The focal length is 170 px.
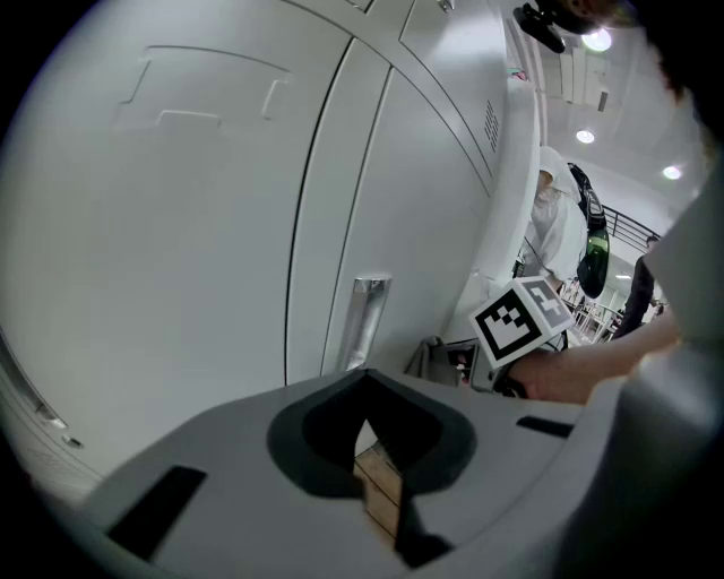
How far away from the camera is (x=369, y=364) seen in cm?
18.6

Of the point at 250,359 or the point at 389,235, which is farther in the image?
the point at 389,235

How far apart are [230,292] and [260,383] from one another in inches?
2.84

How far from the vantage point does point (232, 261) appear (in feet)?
0.211

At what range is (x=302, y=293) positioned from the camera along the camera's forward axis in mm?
95

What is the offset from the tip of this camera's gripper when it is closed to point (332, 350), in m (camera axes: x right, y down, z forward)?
(-0.034, -0.004, 0.023)

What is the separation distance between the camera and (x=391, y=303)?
0.529ft

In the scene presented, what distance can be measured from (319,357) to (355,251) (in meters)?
0.086

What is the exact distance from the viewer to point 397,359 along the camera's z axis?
23.4 cm

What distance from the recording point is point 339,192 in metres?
0.084

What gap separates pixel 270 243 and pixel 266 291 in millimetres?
25

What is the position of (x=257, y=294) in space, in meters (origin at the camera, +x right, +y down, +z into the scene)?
(-0.054, 0.002, 0.078)

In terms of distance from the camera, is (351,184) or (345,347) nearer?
(351,184)

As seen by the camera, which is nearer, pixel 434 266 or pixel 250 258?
pixel 250 258

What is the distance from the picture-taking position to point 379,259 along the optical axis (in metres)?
0.125

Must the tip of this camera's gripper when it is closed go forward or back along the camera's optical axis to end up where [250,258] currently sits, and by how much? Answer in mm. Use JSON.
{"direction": "back", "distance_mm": 41}

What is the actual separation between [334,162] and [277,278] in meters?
0.066

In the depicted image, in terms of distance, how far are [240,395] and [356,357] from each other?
106 mm

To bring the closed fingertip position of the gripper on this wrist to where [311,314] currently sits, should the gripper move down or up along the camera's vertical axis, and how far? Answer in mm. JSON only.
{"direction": "up", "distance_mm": 37}

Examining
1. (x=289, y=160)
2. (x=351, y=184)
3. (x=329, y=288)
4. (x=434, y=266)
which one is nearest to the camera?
(x=289, y=160)

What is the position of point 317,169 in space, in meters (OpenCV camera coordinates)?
(-0.022, -0.058, 0.070)

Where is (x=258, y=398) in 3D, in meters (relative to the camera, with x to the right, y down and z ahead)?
(-0.050, 0.052, 0.065)

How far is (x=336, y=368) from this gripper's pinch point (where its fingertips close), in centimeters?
5.4

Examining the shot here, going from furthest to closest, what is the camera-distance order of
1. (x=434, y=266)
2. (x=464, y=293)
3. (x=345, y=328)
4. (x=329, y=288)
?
1. (x=464, y=293)
2. (x=434, y=266)
3. (x=345, y=328)
4. (x=329, y=288)

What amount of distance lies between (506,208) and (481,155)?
151mm

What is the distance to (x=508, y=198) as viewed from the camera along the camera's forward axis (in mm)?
249

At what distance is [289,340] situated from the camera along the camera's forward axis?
102 millimetres
